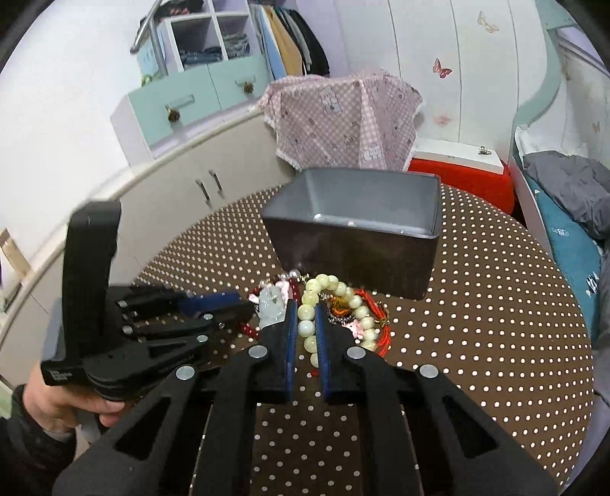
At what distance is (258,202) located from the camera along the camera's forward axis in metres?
0.353

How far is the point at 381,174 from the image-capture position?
21.3cm

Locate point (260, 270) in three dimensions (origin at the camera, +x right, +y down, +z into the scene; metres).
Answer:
(-0.046, 0.022, 0.244)

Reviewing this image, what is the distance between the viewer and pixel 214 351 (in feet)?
0.591

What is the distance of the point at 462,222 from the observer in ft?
0.744

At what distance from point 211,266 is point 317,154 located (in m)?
0.888

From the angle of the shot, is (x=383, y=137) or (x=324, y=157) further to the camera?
(x=324, y=157)

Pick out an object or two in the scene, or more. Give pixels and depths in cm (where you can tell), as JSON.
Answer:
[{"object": "pink checked cloth", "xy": [343, 118], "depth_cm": 82.9}, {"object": "cream bead bracelet", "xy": [307, 328]}]

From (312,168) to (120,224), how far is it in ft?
2.149

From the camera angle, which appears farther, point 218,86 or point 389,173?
point 218,86

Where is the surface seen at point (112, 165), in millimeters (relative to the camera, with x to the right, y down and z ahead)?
(-940, -413, 819)

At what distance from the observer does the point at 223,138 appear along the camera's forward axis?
0.810 meters

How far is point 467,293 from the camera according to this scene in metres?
0.167

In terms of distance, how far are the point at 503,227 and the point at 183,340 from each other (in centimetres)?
32.7

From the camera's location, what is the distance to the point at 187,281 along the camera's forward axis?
0.256 m

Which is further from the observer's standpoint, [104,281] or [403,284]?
[403,284]

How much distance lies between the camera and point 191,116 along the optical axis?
0.749 m

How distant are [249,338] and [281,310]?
39 millimetres
